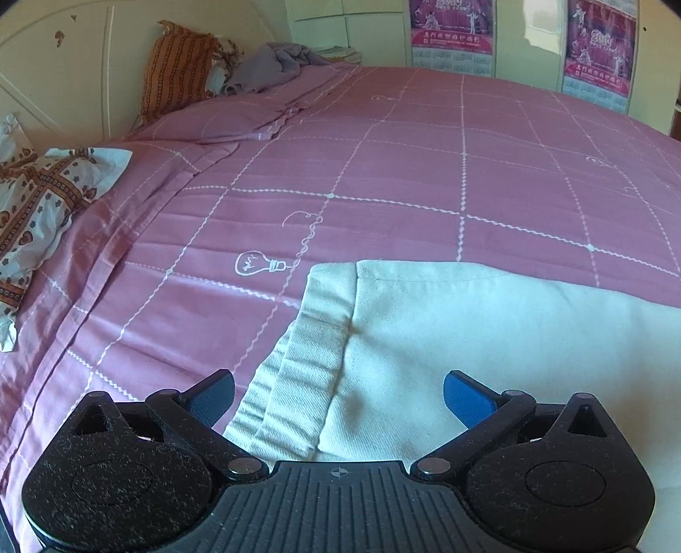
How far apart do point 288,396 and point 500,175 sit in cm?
33.8

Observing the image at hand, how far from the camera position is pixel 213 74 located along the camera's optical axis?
719 mm

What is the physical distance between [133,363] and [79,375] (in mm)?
80

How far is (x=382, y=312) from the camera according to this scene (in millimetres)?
227

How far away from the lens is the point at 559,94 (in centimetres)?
69.6

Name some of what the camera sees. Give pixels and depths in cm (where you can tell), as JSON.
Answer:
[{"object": "elastic waistband", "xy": [297, 386], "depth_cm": 19.4}, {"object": "crumpled purple cloth", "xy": [275, 63], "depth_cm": 78.1}, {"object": "cream headboard", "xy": [60, 76]}, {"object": "pink checked bedspread", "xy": [383, 170], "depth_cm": 37.3}, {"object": "orange pillow", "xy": [180, 67], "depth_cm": 62.8}]

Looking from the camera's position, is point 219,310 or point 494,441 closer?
point 494,441

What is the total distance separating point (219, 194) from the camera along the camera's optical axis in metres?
0.402

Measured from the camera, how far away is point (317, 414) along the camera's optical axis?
18.0 centimetres

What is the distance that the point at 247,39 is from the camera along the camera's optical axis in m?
0.917

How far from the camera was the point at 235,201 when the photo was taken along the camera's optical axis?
38.2cm

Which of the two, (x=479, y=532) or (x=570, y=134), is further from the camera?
(x=570, y=134)

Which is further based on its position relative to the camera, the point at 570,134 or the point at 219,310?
the point at 570,134

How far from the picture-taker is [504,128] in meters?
0.474

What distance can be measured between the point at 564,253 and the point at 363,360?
0.221m

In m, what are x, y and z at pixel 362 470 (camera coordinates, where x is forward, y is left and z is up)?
(0.058, -0.005, -0.040)

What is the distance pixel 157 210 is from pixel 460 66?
145.3 centimetres

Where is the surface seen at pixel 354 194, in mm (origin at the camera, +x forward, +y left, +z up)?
(351, -15, 91)
